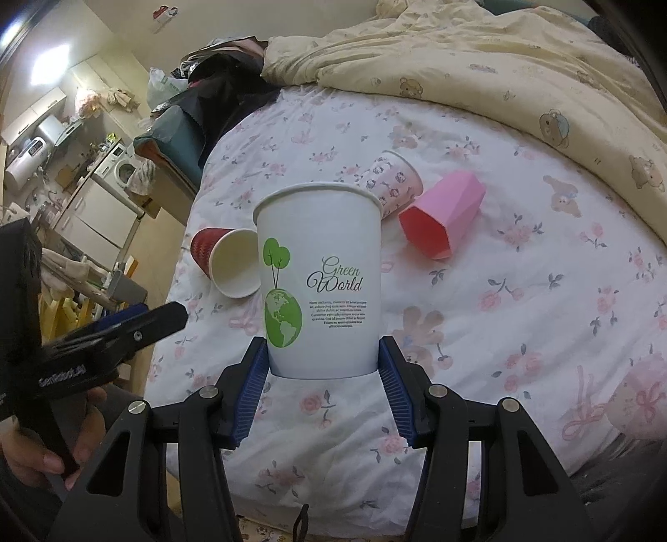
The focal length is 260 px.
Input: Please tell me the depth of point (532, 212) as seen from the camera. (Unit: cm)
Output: 21.0cm
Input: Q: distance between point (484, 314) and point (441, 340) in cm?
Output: 4.8cm
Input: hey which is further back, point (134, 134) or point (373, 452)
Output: point (134, 134)
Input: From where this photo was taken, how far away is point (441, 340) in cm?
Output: 20.6cm
